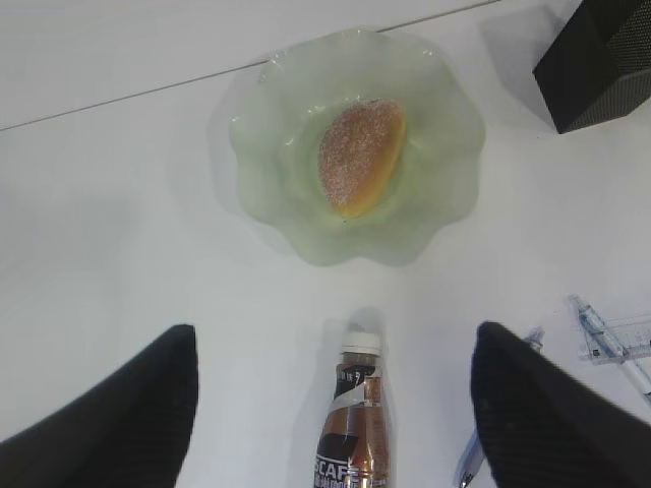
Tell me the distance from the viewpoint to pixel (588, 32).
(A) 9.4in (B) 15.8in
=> B
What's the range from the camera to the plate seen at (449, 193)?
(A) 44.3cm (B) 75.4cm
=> A
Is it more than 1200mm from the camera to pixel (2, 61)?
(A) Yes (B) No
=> B
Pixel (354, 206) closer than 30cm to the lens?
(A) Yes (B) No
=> B
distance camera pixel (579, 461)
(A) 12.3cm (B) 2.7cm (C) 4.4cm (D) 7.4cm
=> D
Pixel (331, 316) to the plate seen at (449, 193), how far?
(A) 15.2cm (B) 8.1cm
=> A
